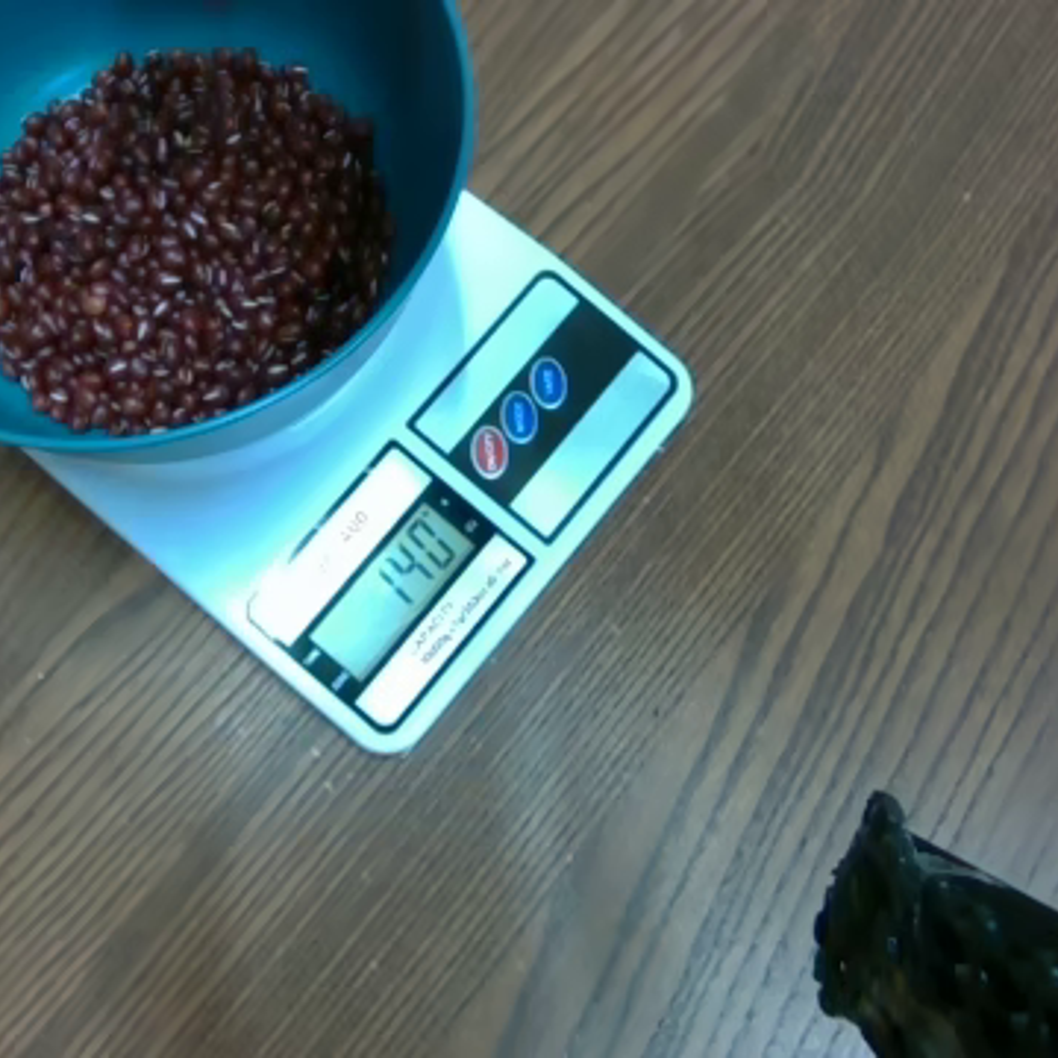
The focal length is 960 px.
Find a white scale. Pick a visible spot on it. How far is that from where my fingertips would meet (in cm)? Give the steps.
Where the fingertips would meet: pixel (385, 869), depth ≈ 9.5 cm
White scale: pixel (368, 539), depth ≈ 28.1 cm
Forward = object depth - fingertip depth = 28.1 - 9.5 = 18.6 cm
Right of the fingertips ≈ -0.7 cm
Down from the fingertips ≈ -3.1 cm
Total distance = sqrt(forward^2 + right^2 + down^2) = sqrt(18.6^2 + (-0.7)^2 + (-3.1)^2) = 18.9 cm
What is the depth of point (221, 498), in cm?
28.1
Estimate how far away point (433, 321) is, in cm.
29.2
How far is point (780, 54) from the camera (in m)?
0.338
